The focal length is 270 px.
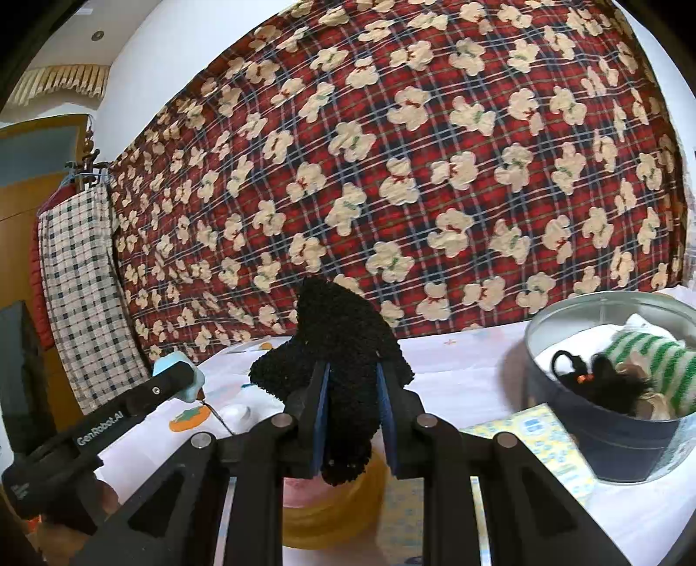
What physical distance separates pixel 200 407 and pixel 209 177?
48.5 centimetres

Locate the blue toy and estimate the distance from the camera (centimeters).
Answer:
[199,379], 17.4 centimeters

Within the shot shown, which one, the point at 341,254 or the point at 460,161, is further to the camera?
the point at 341,254

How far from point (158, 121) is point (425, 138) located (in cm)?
77.1

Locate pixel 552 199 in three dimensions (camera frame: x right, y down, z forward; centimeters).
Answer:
(31.6, -15.8, 30.9)

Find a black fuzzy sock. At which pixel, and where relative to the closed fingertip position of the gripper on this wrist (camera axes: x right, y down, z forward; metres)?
(335, 348), offset (-0.008, -0.014, -0.004)

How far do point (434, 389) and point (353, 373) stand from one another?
0.785ft

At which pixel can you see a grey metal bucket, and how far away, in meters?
[561, 407], 0.140 meters

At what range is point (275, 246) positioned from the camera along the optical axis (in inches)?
19.24

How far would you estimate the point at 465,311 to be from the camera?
1.407 feet

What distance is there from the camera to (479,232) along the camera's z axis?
0.364 meters

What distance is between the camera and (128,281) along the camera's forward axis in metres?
0.767

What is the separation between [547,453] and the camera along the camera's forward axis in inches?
4.33

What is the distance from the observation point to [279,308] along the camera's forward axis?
545 millimetres

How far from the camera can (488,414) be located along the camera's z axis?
237mm

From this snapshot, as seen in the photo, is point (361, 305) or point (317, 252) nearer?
point (361, 305)

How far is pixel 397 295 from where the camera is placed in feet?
1.467

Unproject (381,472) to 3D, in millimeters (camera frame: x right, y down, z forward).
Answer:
(21, 119, 156)

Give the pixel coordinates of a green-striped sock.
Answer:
[648, 362]

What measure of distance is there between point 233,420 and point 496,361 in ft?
1.272

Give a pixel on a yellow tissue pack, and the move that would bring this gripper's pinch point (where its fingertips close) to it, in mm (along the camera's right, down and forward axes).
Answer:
[535,440], offset (118, 54, -4)

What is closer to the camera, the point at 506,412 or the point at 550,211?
the point at 506,412
